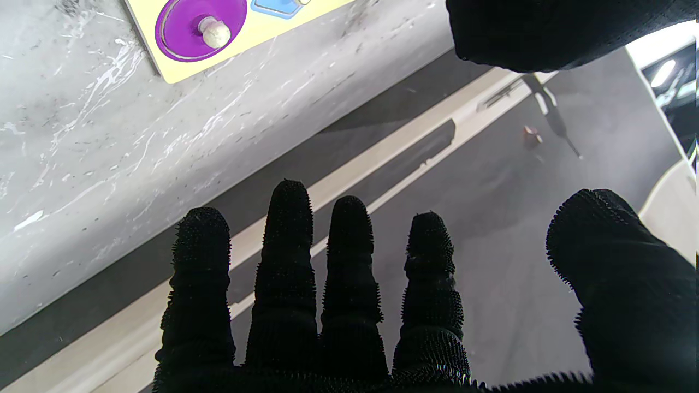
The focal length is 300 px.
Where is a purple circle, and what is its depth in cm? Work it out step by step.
Pixel: (183, 47)
Edges: (155, 31), (240, 31)
Span in the image = 240 - 155 = 85 px
Physical span ≈ 4.5 cm
Distance from the camera = focal length × physical span / span in the image = 300 × 4.5 / 85 = 15.9 cm
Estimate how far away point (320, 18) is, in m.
0.220
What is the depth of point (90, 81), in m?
0.139
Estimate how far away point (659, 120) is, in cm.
88.2
